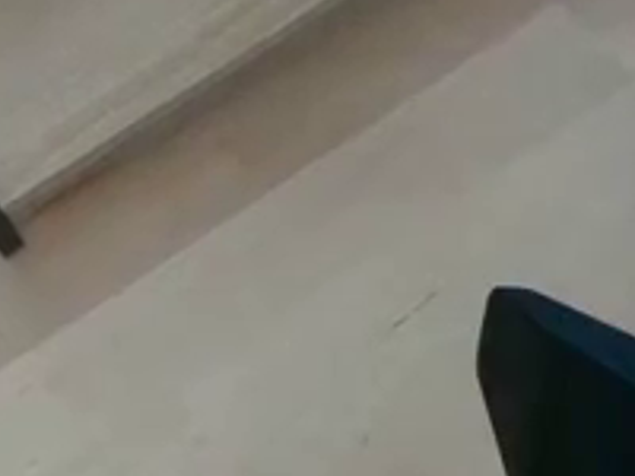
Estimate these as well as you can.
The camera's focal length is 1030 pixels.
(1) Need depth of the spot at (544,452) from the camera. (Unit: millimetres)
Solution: ~99 mm
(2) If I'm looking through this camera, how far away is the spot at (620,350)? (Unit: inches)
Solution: ~3.7 in
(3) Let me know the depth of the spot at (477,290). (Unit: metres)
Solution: ~0.435 m
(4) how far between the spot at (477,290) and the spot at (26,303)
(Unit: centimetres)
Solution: ~18.4 cm
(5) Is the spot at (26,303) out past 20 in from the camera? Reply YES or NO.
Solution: NO
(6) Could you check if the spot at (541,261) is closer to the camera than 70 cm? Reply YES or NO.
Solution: YES
